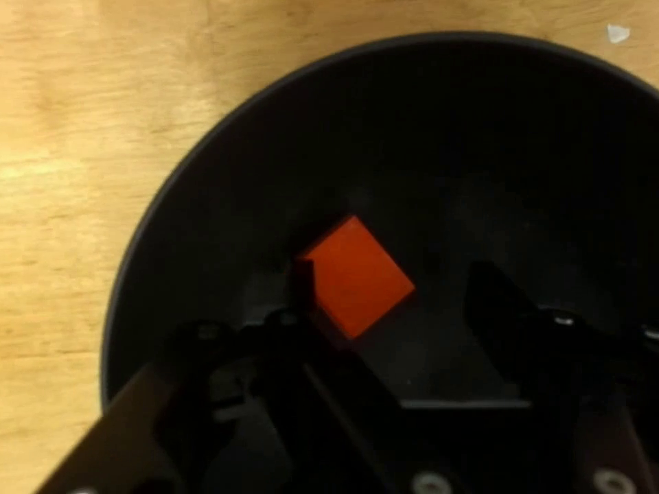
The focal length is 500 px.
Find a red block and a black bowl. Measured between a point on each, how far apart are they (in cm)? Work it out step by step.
Red block: at (357, 278), depth ≈ 16.7 cm
Black bowl: at (452, 123), depth ≈ 14.8 cm
Offset in the image plane ≈ 5.4 cm
Depth offset = 16.7 - 14.8 = 1.9 cm
Straight-line distance = sqrt(offset in the image plane^2 + depth offset^2) = sqrt(5.4^2 + 1.9^2) = 5.7 cm
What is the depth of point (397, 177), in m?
0.17
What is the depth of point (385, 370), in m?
0.19
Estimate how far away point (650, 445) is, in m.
0.12
